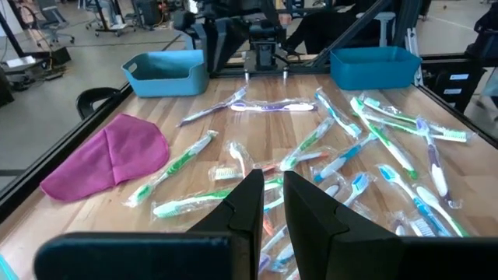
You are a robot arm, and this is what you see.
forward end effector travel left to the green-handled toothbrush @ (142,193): 21.2 cm
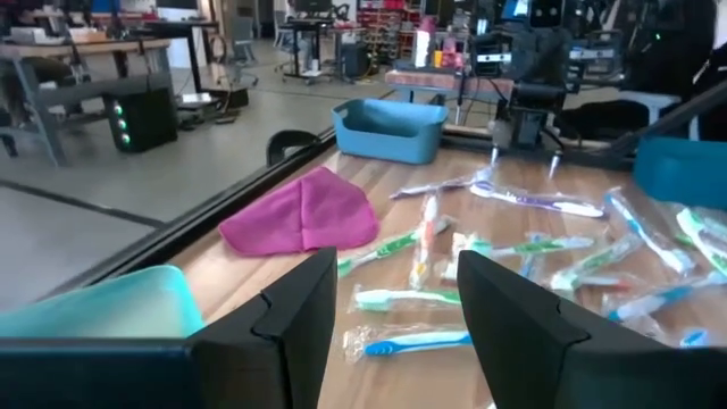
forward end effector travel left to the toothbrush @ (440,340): 14.4 cm
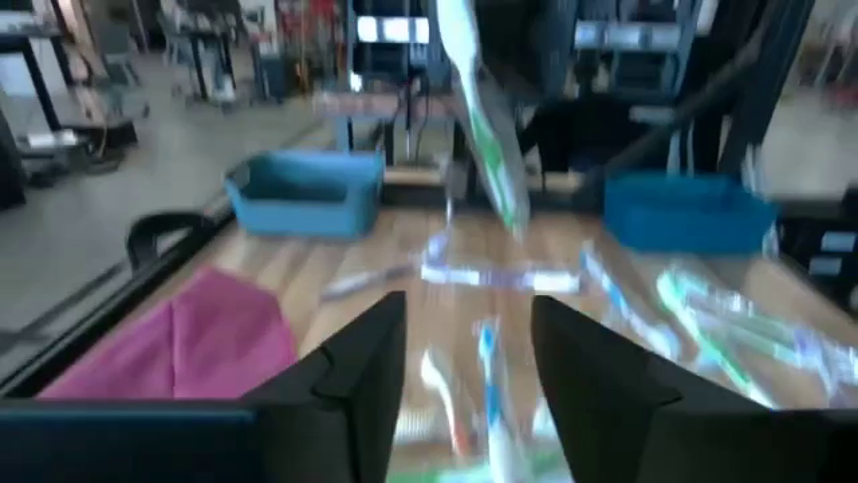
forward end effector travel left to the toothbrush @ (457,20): 9.3 cm
